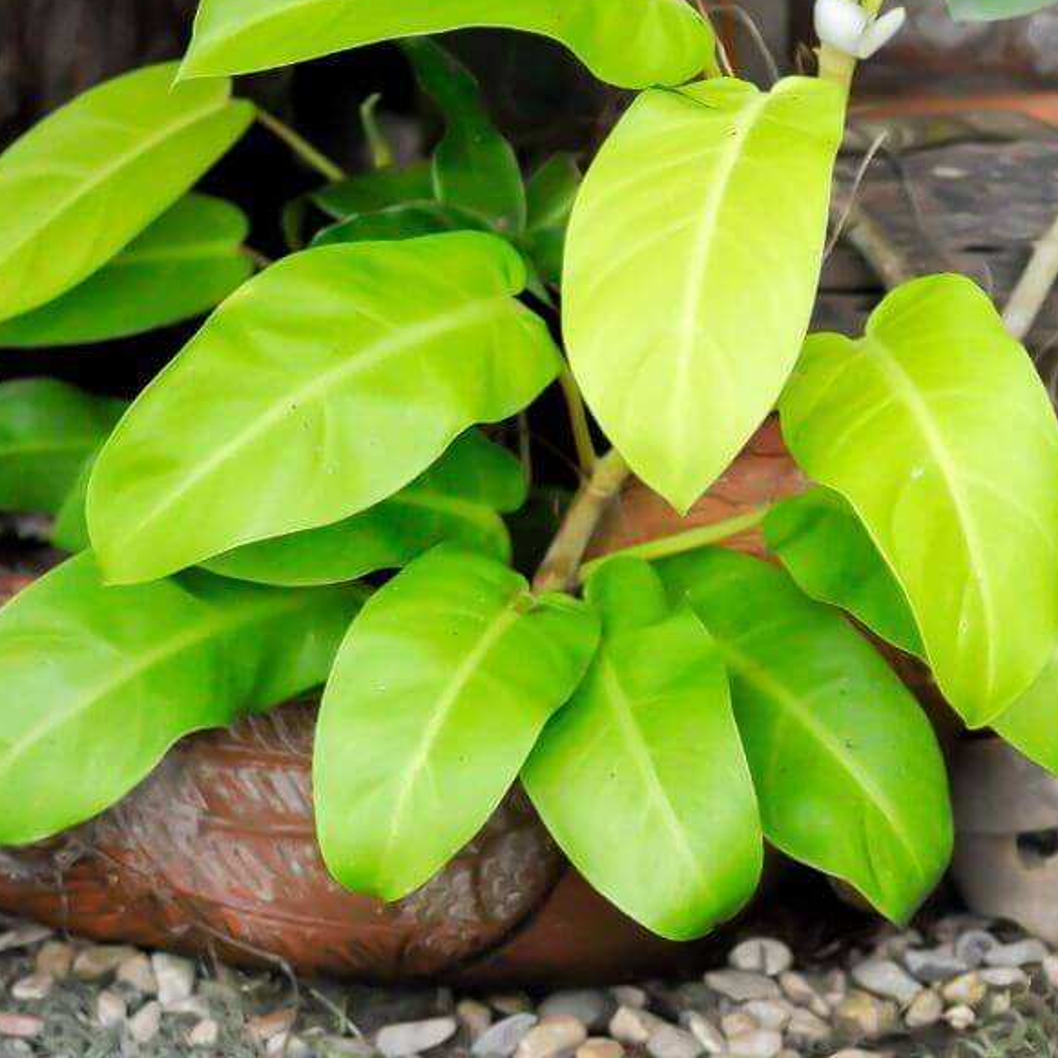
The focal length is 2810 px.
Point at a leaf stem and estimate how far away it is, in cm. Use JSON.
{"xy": [580, 524], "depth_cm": 110.2}
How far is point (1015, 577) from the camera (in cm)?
94.5
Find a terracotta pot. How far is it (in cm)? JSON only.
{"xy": [217, 818], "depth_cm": 108.4}
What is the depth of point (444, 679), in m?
0.997
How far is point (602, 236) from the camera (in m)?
0.949
